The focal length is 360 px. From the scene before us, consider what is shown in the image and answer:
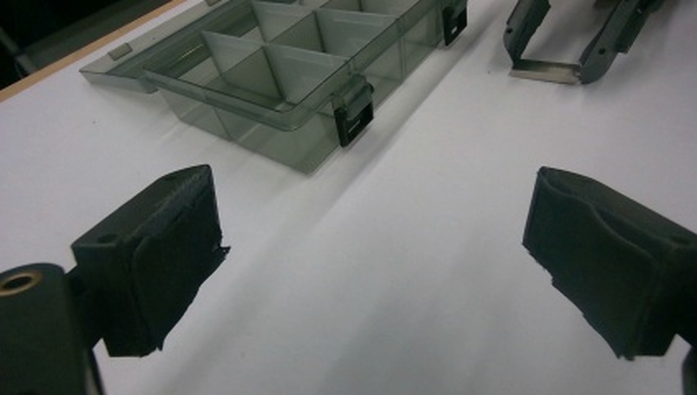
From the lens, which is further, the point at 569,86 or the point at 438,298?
the point at 569,86

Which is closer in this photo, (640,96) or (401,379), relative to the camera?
(401,379)

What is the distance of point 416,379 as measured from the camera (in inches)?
4.64

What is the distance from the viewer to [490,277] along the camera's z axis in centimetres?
13.7

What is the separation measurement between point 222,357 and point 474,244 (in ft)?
0.356

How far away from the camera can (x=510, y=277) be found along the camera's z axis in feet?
0.445

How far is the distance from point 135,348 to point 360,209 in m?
0.116

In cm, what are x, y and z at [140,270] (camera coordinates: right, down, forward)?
(-3.8, 1.3, 6.5)

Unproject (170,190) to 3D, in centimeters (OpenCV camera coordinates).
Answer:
(-4.0, -0.2, 8.1)

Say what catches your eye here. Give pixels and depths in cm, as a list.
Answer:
- thin strip (543,71): 20.9 cm

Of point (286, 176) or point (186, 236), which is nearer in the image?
point (186, 236)

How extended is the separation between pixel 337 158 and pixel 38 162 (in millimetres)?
218

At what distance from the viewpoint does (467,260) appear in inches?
5.63

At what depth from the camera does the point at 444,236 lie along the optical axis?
0.501ft

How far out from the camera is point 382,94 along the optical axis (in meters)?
0.216

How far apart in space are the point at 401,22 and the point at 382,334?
0.165 meters

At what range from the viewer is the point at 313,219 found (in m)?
0.171

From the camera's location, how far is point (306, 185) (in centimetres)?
18.8
